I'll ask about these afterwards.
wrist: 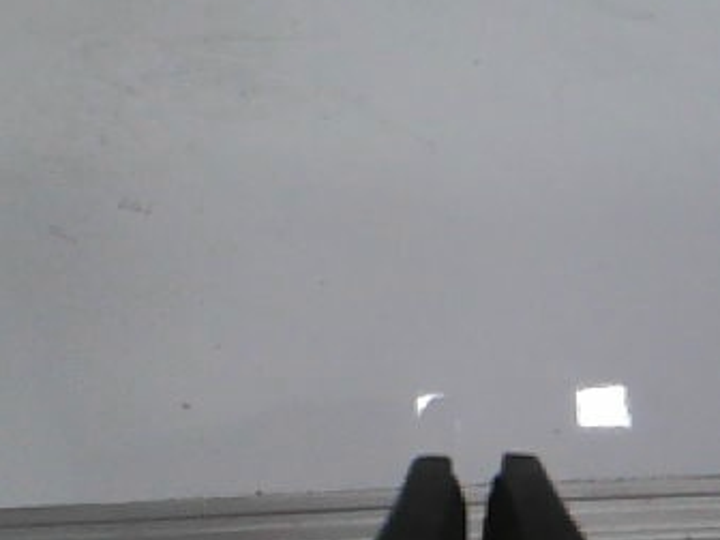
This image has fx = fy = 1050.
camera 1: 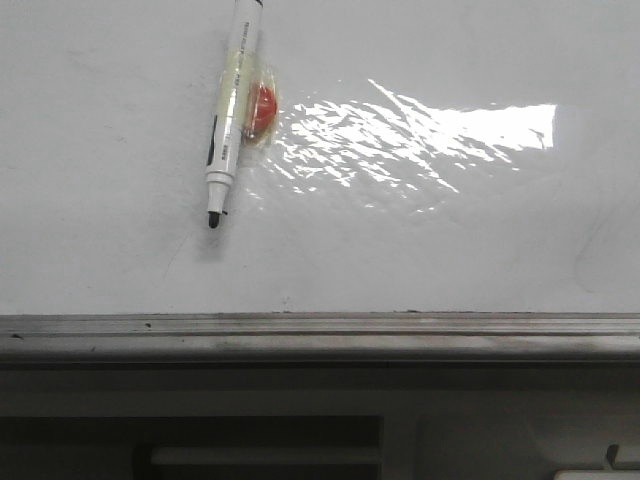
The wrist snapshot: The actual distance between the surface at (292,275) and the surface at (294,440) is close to 3.0 cm.
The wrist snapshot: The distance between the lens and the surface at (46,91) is 19.8 cm.
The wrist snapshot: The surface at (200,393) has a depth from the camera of 18.5 cm.
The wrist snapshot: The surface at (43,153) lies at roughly 19.6 cm from the camera.
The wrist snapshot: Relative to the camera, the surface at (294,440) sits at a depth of 18.2 cm.
